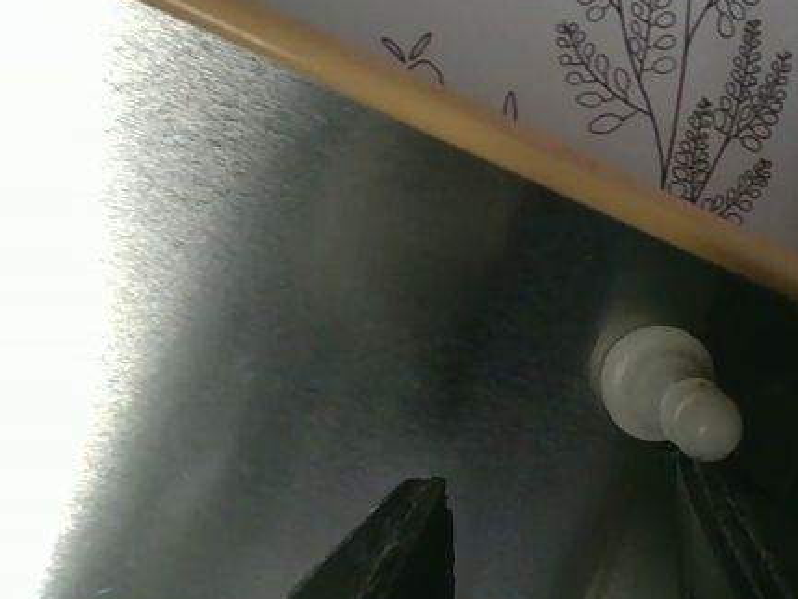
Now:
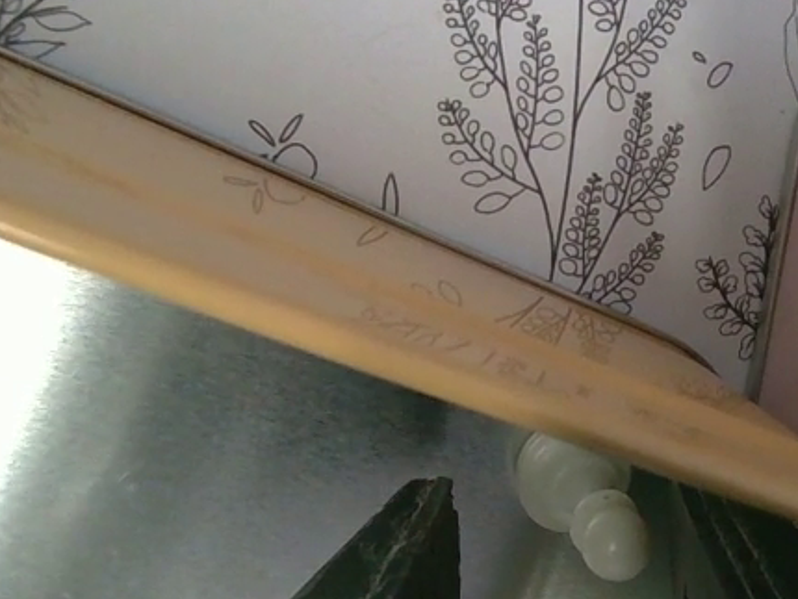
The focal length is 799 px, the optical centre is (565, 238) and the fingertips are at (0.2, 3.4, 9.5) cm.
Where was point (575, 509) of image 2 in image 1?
[661, 402]
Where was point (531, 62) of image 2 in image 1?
out of view
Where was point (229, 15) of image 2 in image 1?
out of view
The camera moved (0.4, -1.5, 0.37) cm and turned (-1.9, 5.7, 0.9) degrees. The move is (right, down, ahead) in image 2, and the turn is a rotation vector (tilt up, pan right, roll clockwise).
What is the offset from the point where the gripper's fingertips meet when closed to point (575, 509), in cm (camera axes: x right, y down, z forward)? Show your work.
Same point in image 1: (661, 402)
Lens distortion: small
With the camera's turn undone = (661, 402) rotated by (1.9, -5.7, -0.9) degrees = (583, 373)
Parallax in y = 373 - 509 = -136 px
Pixels from centre = 373 - 238 = 135 px
Depth = (focal length * move down - pixels from centre * move ahead) / parallax = (799 * (-1.5) - 135 * 0.37) / (-136) = (-1198.5 - 49.95) / (-136) = -1248.45 / (-136) = 9.2 cm
Right of the camera = (x - centre x) * depth / focal length = (575 - 565) * 9.2 / 799 = 0.1 cm
Down from the camera = (y - centre y) * depth / focal length = (509 - 238) * 9.2 / 799 = 3.1 cm
Offset = (right, down, depth) - fingertips = (0.1, 3.1, 9.2) - (0.2, 3.4, 9.5) = (-0.1, -0.3, -0.3) cm
Between the fingers? yes
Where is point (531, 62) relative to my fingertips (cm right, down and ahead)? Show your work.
Same point in image 1: out of view, so can't triangulate
Depth: about 10.6 cm
Right of the camera = (x - centre x) * depth / focal length = (531 - 565) * 10.6 / 799 = -0.5 cm
Down from the camera = (y - centre y) * depth / focal length = (62 - 238) * 10.6 / 799 = -2.3 cm
Offset = (right, down, depth) - fingertips = (-0.5, -2.3, 10.6) - (0.2, 3.4, 9.5) = (-0.7, -5.7, 1.1) cm
Between the fingers? no
